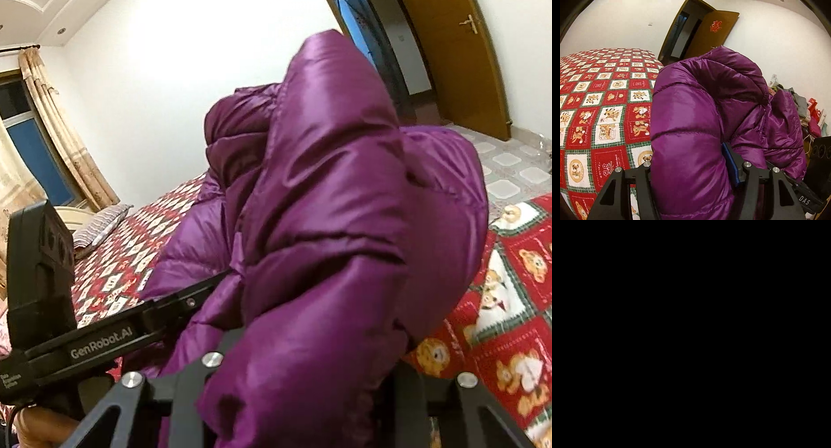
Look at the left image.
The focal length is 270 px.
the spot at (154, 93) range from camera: 190 centimetres
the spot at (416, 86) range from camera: 266 centimetres
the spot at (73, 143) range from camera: 163 centimetres
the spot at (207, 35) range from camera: 170 centimetres
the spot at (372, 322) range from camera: 5 centimetres
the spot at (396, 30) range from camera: 237 centimetres
